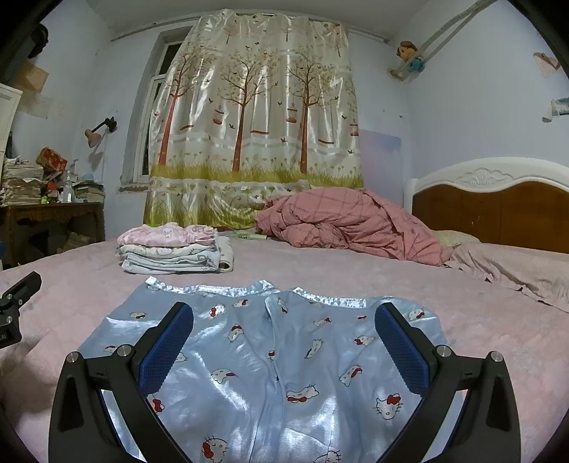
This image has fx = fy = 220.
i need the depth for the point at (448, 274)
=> Maybe 56.3 cm.
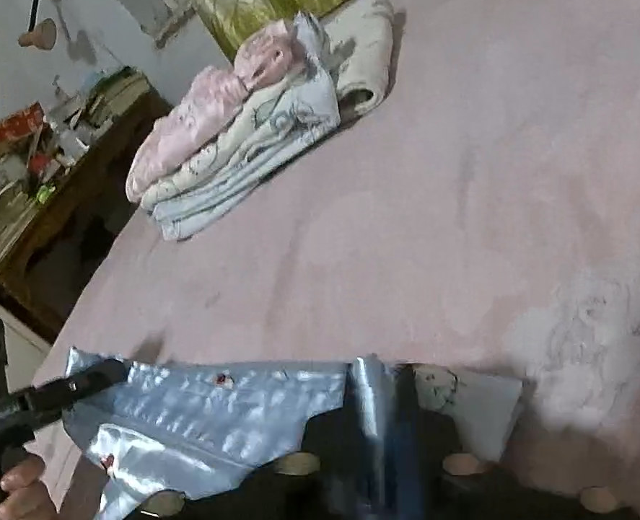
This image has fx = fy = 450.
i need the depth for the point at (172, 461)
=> Maybe 18.9 cm.
